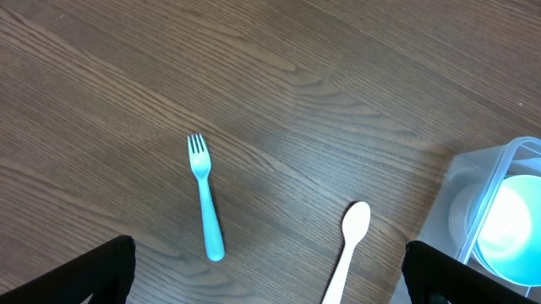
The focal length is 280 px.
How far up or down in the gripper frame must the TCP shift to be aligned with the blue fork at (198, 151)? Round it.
The up/down move of the end effector in its own frame that lines it up with the blue fork at (198, 151) is 8 centimeters down.
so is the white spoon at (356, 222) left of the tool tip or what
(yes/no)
No
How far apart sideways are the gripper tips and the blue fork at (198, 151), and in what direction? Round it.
Roughly 9 centimeters left for the blue fork at (198, 151).
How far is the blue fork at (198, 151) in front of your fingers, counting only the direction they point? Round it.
About 24 centimeters, forward only.
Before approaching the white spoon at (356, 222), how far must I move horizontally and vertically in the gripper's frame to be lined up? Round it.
The in-plane displacement from the gripper axis to the white spoon at (356, 222) amounts to 11 centimeters right and 16 centimeters down.
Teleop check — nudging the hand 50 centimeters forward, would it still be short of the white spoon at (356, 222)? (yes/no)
No
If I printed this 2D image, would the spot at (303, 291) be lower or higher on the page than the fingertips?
The spot at (303, 291) is lower in the 2D image.
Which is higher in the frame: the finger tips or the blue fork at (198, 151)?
The blue fork at (198, 151) is higher in the frame.
